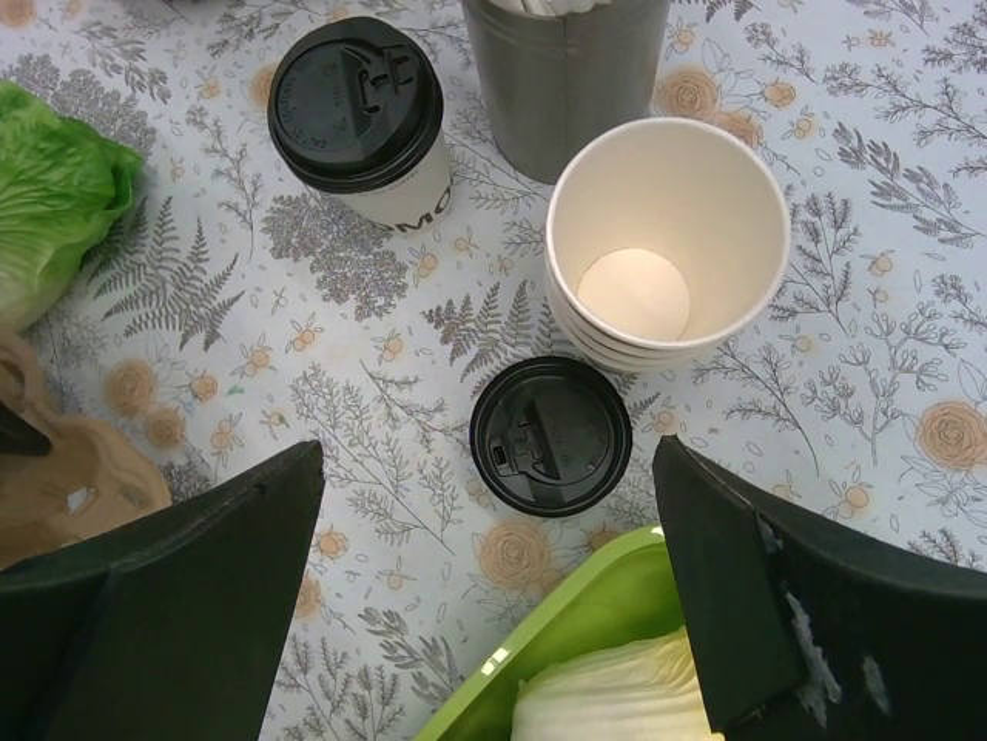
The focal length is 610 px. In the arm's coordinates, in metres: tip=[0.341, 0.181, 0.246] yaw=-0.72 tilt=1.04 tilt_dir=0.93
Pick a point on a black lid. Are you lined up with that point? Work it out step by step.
Black lid: pixel (549, 425)
Spot straight below the gripper: (538, 469)
Offset right in the picture ~ 0.007 m
Offset up in the picture ~ 0.026 m
Picture right, in the arm's axes = (cos(yaw), sin(yaw)) = (cos(-0.72), sin(-0.72)) = (0.752, -0.659)
Picture up, in the arm's axes = (-sin(yaw), cos(yaw)) = (0.659, 0.752)
Move = offset right * picture right + offset up * picture up = 0.007 * (0.752, -0.659) + 0.026 * (0.659, 0.752) = (0.022, 0.015) m
New position = tip + move = (0.341, 0.181) + (0.022, 0.015) = (0.363, 0.196) m
Length of the move = sqrt(0.022**2 + 0.015**2) = 0.027 m
Lined up (within 0.02 m)? 0.027 >= 0.02, so no
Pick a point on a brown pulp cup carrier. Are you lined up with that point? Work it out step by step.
Brown pulp cup carrier: pixel (117, 487)
Spot straight below the gripper: (538, 469)
Offset right in the picture ~ -0.254 m
Offset up in the picture ~ -0.011 m
Picture right, in the arm's axes = (cos(yaw), sin(yaw)) = (cos(-0.72), sin(-0.72)) = (0.752, -0.659)
Picture up, in the arm's axes = (-sin(yaw), cos(yaw)) = (0.659, 0.752)
Move = offset right * picture right + offset up * picture up = -0.254 * (0.752, -0.659) + (-0.011) * (0.659, 0.752) = (-0.198, 0.159) m
New position = tip + move = (0.341, 0.181) + (-0.198, 0.159) = (0.143, 0.340) m
Length of the move = sqrt((-0.198)**2 + 0.159**2) = 0.254 m
Lined up (within 0.02 m)? 0.254 >= 0.02, so no
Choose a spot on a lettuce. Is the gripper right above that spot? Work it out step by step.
Lettuce: pixel (67, 178)
Spot straight below the gripper: (538, 469)
Offset right in the picture ~ -0.286 m
Offset up in the picture ~ 0.176 m
Picture right, in the arm's axes = (cos(yaw), sin(yaw)) = (cos(-0.72), sin(-0.72)) = (0.752, -0.659)
Picture up, in the arm's axes = (-sin(yaw), cos(yaw)) = (0.659, 0.752)
Move = offset right * picture right + offset up * picture up = -0.286 * (0.752, -0.659) + 0.176 * (0.659, 0.752) = (-0.099, 0.321) m
New position = tip + move = (0.341, 0.181) + (-0.099, 0.321) = (0.242, 0.502) m
Length of the move = sqrt((-0.099)**2 + 0.321**2) = 0.336 m
Lined up (within 0.02 m)? 0.336 >= 0.02, so no
